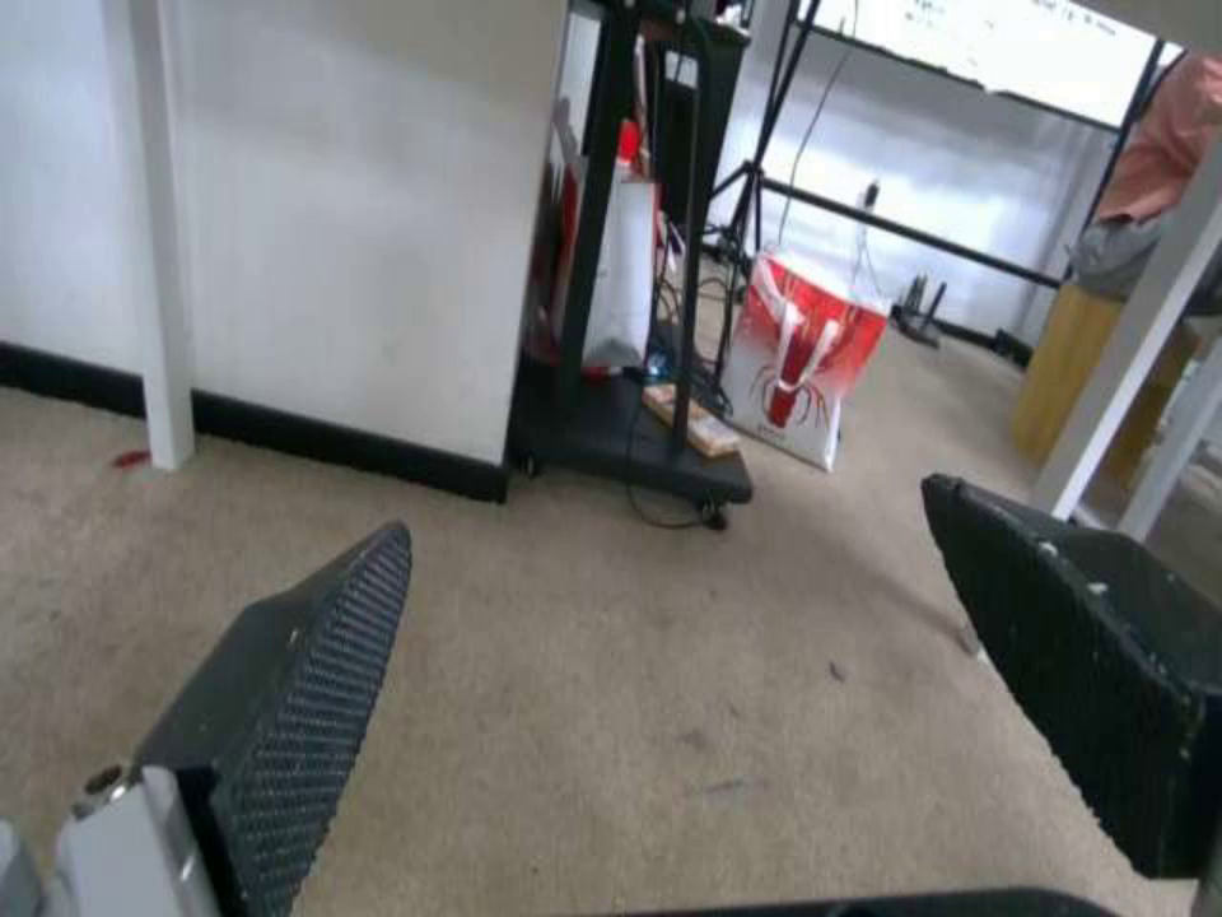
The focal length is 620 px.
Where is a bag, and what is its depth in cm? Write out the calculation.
Pixel: (803, 341)
Edge pixels: (732, 336), (853, 382)
Size in the image = √((853 - 732)² + (382 - 336)²) = 129 px
Actual size ≈ 25.7 cm
Depth = focal length × actual size / size in the image = 620 × 25.7 / 129 = 123.5 cm
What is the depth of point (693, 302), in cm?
96.6
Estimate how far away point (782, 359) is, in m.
1.289
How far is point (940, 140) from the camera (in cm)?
269.2
